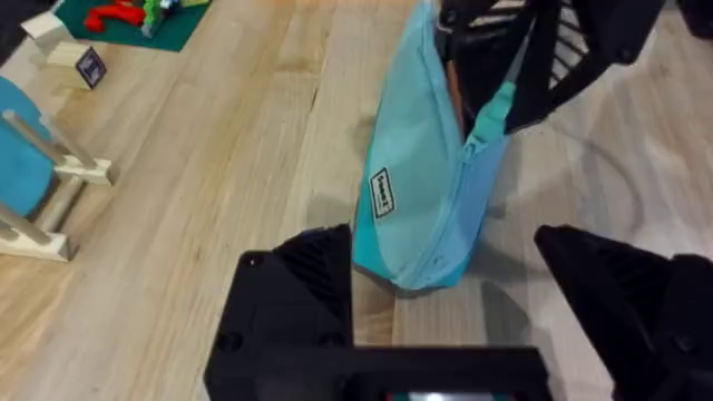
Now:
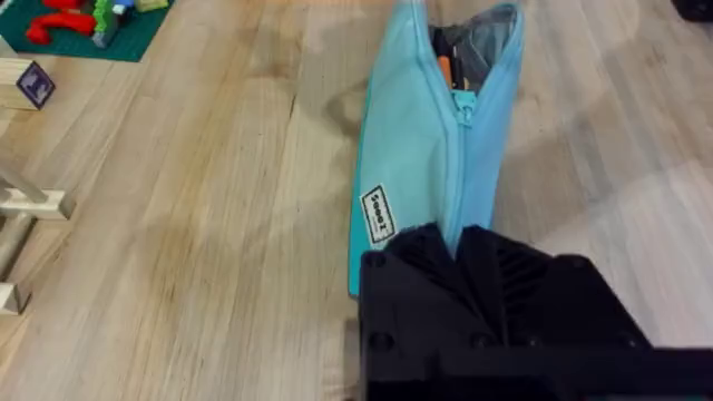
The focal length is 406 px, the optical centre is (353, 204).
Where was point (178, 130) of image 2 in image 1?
[211, 114]
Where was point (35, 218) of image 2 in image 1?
[85, 182]
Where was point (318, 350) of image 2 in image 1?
hidden
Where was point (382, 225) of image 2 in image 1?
[385, 202]
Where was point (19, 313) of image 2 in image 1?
[68, 260]
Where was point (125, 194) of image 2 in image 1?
[162, 167]
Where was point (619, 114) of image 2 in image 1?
[618, 121]
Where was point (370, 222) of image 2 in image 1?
[375, 199]
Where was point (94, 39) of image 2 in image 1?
[142, 30]
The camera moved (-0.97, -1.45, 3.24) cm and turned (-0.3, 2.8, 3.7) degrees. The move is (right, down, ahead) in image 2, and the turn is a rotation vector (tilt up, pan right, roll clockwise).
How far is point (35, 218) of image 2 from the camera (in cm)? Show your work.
In image 1: (85, 182)
Lens distortion: small
With the camera's turn undone = (85, 182) rotated by (0.3, -2.8, -3.7) degrees = (55, 198)
Disparity in x = 55 − 35 = 20 px
Pixels from centre = 55 − 353 = -298 px
Depth = (focal length × move right − pixels from centre × move ahead) ÷ disparity = (406 × (-0.97) − (-298) × 3.24) ÷ 20 = (-393.82 − (-965.52)) ÷ 20 = 571.7 ÷ 20 = 28.6 cm
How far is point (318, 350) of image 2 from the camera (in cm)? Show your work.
In image 1: hidden, so can't triangulate
Estimated depth ≈ 24.2 cm
